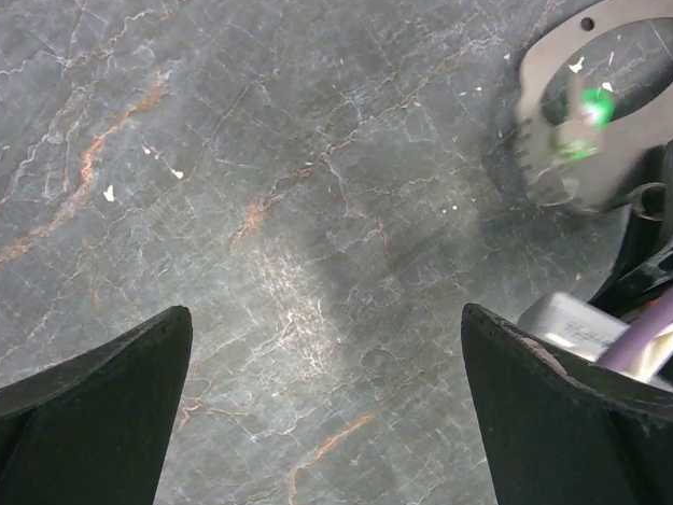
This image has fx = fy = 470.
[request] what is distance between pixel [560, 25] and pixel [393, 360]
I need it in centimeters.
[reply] About 24.6 cm.
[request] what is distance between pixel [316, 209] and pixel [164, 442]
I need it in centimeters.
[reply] About 20.5 cm.
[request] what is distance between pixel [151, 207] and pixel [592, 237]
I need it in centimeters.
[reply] About 30.1 cm.
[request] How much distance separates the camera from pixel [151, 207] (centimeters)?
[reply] About 30.5 cm.
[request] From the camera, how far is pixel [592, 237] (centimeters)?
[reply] About 32.3 cm.
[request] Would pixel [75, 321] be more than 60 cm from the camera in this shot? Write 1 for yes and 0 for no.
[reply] 0
